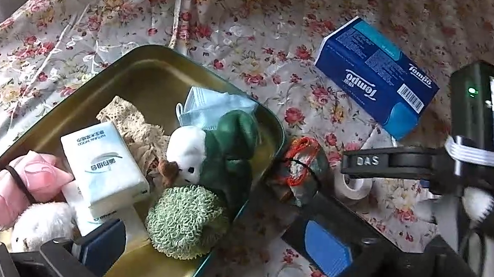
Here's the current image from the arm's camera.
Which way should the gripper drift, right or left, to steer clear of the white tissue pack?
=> Right
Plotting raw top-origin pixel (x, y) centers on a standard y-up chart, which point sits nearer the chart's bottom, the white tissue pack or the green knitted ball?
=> The white tissue pack
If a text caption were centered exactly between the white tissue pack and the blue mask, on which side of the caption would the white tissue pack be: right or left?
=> Left
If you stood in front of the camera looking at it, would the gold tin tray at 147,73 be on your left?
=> No
